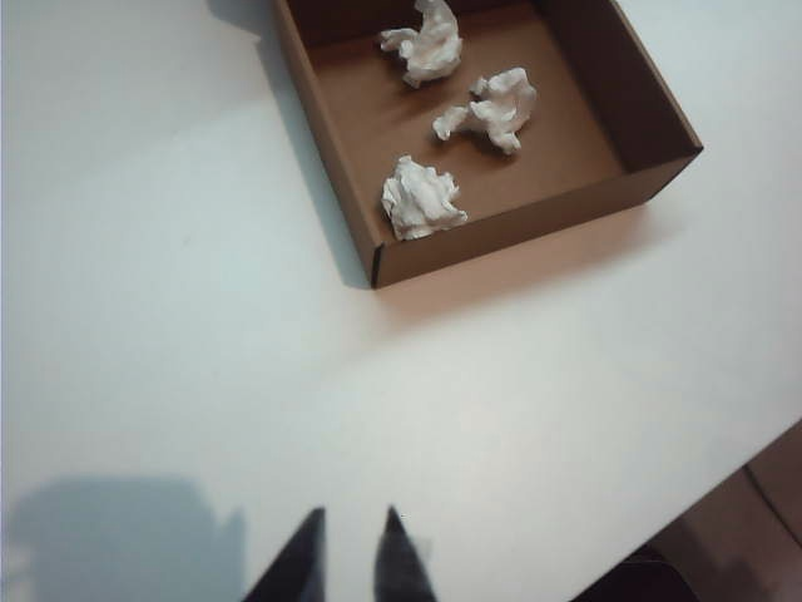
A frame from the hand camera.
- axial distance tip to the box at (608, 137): 34.3 centimetres
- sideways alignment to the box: 14.4 centimetres to the right
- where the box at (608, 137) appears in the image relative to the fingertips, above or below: above
